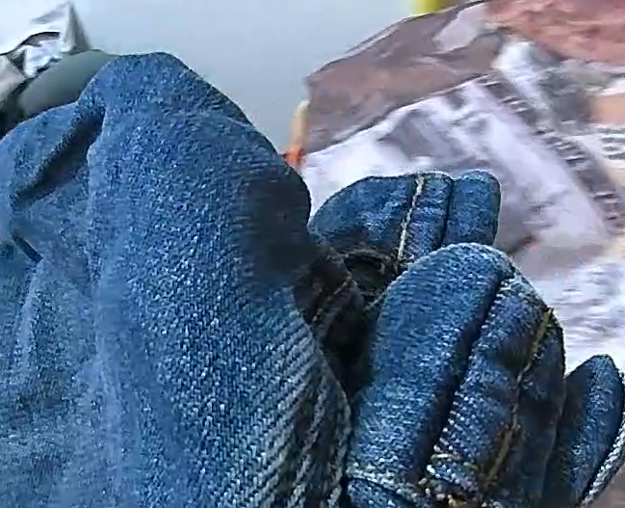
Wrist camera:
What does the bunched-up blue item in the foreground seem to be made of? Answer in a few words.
Blue denim fabric
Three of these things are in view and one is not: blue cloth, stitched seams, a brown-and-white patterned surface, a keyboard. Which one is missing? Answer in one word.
Keyboard
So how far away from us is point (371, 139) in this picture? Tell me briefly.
Estimated at 20.1 inches.
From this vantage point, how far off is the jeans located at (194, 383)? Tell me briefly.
3.0 inches, roughly.
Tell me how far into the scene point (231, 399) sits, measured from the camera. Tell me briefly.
Roughly 2.9 inches.
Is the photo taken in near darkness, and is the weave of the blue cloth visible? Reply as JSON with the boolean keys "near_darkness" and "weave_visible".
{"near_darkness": false, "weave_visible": true}
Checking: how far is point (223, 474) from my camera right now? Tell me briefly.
2.7 inches.
